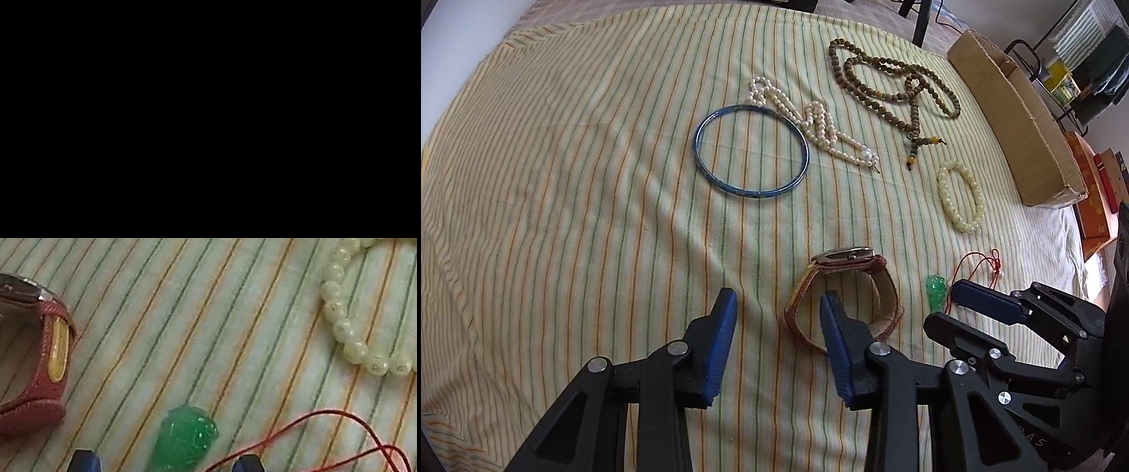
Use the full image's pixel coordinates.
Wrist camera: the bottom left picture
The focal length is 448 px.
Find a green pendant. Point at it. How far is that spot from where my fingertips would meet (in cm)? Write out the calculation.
Where the fingertips would meet: pixel (163, 468), depth ≈ 12.9 cm
Green pendant: pixel (186, 434), depth ≈ 13.2 cm
Forward = object depth - fingertip depth = 13.2 - 12.9 = 0.3 cm
Right of the fingertips ≈ 0.7 cm
Down from the fingertips ≈ -1.0 cm
Distance = √(forward² + right² + down²) = √(0.3² + 0.7² + (-1.0)²) = 1.3 cm
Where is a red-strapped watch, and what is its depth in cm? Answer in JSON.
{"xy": [60, 344], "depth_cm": 14.5}
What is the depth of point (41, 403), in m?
0.135
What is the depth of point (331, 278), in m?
0.143
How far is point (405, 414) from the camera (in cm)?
12.0
